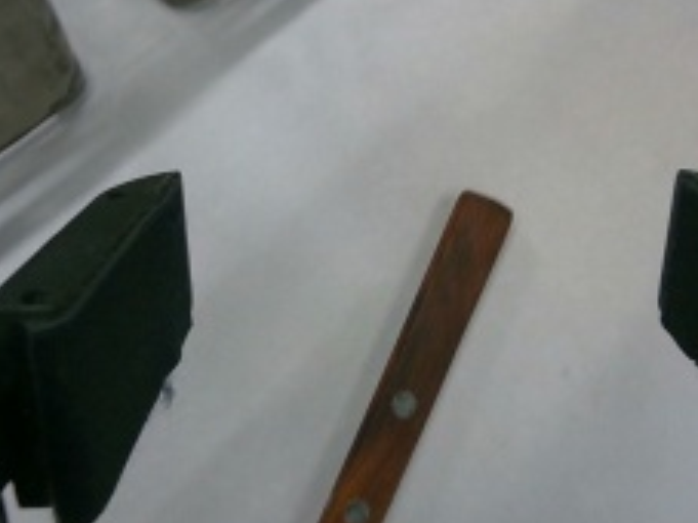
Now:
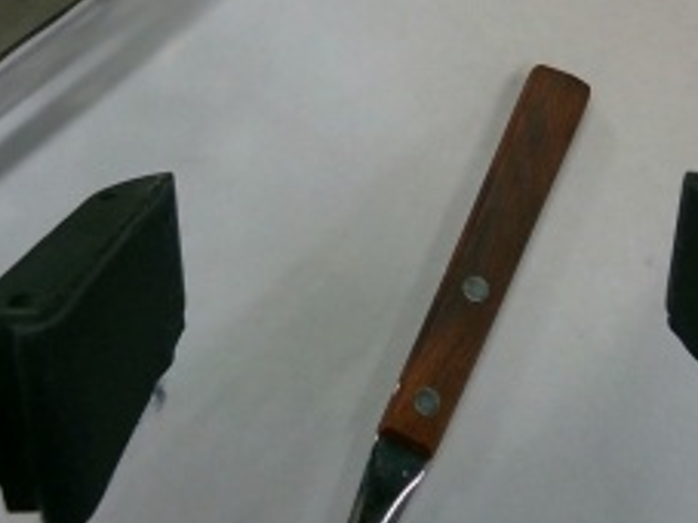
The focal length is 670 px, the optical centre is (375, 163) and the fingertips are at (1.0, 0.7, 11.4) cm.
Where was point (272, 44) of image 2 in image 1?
[223, 164]
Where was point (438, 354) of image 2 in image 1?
[369, 467]
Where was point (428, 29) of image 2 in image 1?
[368, 152]
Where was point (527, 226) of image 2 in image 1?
[454, 341]
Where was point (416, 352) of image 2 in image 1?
[348, 465]
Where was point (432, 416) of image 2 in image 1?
out of view
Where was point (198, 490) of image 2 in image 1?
out of view
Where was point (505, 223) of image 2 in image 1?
[434, 339]
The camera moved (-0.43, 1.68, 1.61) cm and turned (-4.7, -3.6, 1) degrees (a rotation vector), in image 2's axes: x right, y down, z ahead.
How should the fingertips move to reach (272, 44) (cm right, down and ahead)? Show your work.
In image 1: (223, 164)
Lens distortion: small
Corrected for the turn = (223, 164) rotated by (4.7, 3.6, -1) degrees = (266, 111)
Disparity in y = 111 - 44 = 67 px
Pixels from centre = 111 - 163 = -52 px
Depth = (focal length * move down - pixels from centre * move ahead) / disparity = (670 * 1.68 - (-52) * 1.61) / 67 = (1125.6 - (-83.72)) / 67 = 1209.32 / 67 = 18.0 cm
Right of the camera = (x - centre x) * depth / focal length = (272 - 375) * 18.0 / 670 = -2.8 cm
Down from the camera = (y - centre y) * depth / focal length = (44 - 163) * 18.0 / 670 = -3.2 cm
Offset = (right, down, depth) - fingertips = (-2.8, -3.2, 18.0) - (1.0, 0.7, 11.4) = (-3.8, -3.9, 6.6) cm
Between the fingers? no
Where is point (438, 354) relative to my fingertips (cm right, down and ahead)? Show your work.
In image 1: (369, 467)
Lens distortion: small
Corrected for the turn = (369, 467) rotated by (4.7, 3.6, -1) degrees = (415, 403)
Disparity in y = 403 - 354 = 49 px
Pixels from centre = 403 - 163 = 240 px
Depth = (focal length * move down - pixels from centre * move ahead) / disparity = (670 * 1.68 - 240 * 1.61) / 49 = (1125.6 - 386.4) / 49 = 739.2 / 49 = 15.1 cm
Right of the camera = (x - centre x) * depth / focal length = (438 - 375) * 15.1 / 670 = 1.4 cm
Down from the camera = (y - centre y) * depth / focal length = (354 - 163) * 15.1 / 670 = 4.3 cm
Offset = (right, down, depth) - fingertips = (1.4, 4.3, 15.1) - (1.0, 0.7, 11.4) = (0.4, 3.6, 3.7) cm
Between the fingers? no
